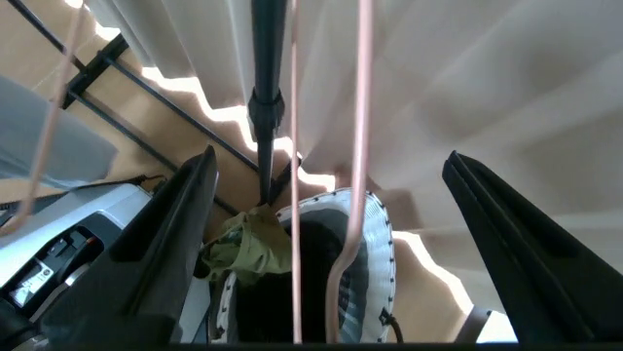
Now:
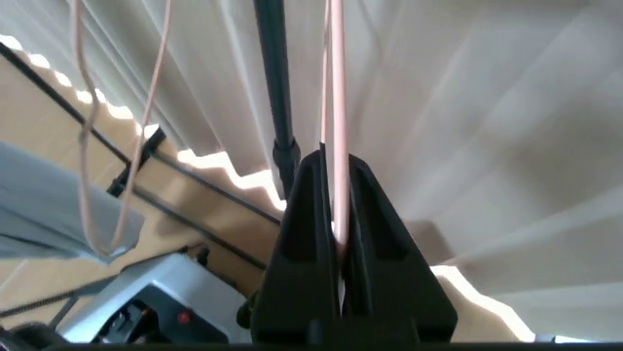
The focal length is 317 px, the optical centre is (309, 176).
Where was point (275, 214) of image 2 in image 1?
[247, 153]
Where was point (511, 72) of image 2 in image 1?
[567, 56]
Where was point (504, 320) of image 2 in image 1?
[451, 288]
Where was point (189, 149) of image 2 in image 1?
[156, 68]
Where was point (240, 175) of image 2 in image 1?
[212, 107]
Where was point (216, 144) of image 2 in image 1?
[188, 69]
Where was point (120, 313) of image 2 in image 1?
[61, 238]
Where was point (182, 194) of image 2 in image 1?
[144, 115]
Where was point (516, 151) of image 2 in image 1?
[527, 145]
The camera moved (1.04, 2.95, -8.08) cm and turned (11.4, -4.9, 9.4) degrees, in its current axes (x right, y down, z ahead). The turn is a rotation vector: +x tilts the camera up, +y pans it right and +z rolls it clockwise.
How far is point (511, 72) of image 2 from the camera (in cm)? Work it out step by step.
In image 1: (567, 56)
Lens distortion: small
With the camera's turn undone = (567, 56) rotated by (-11.4, 4.9, -9.4) degrees = (577, 76)
Shift in x = 577 - 511 = 66 px
Pixels from centre = 577 - 309 = 268 px
Depth = (focal length * move right - pixels from centre * move ahead) / shift = (317 * 1.04 - 268 * (-8.08)) / 66 = (329.68 - (-2165.44)) / 66 = 2495.12 / 66 = 37.8 cm
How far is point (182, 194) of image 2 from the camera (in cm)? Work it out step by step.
In image 1: (144, 115)
Lens distortion: small
With the camera's turn undone = (144, 115) rotated by (-11.4, 4.9, -9.4) degrees = (176, 204)
Shift in y = 204 - 194 = 10 px
Pixels from centre = 204 - 176 = 28 px
Depth = (focal length * move down - pixels from centre * move ahead) / shift = (317 * 2.95 - 28 * (-8.08)) / 10 = (935.15 - (-226.24)) / 10 = 1161.39 / 10 = 116.1 cm
